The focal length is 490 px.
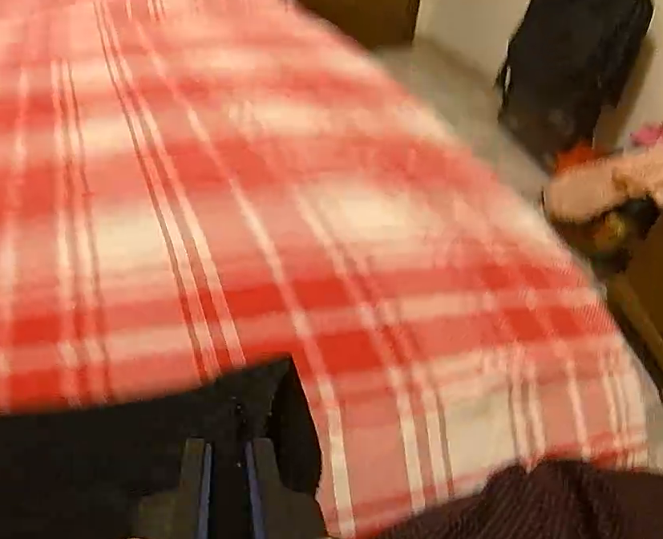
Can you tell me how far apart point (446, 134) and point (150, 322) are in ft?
1.208

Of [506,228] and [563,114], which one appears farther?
[563,114]

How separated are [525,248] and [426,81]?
2206mm

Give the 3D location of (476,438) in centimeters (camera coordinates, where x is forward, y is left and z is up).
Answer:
(24.6, -8.1, -8.6)

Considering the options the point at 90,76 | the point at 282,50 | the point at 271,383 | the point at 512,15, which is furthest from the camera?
the point at 512,15

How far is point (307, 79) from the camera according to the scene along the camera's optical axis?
21.27 inches

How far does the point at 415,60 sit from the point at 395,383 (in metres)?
2.632

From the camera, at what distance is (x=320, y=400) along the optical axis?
0.802ft

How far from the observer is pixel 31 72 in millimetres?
501

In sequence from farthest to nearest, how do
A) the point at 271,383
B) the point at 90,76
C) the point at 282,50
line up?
the point at 282,50 > the point at 90,76 > the point at 271,383

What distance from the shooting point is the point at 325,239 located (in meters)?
0.330

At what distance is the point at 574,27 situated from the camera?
1.554 metres

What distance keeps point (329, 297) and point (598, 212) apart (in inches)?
52.09

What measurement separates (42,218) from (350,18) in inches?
93.85

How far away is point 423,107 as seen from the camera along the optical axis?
1.765 feet

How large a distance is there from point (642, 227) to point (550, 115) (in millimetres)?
710

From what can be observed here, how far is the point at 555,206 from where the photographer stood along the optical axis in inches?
60.66

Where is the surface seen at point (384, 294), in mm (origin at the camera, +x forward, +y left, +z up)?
(302, -33, -15)

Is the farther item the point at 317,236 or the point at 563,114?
the point at 563,114

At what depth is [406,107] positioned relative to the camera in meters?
0.526

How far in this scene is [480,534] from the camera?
197 millimetres

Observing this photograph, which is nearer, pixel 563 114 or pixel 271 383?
pixel 271 383

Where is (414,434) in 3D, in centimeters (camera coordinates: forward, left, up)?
(24.1, -4.5, -8.2)
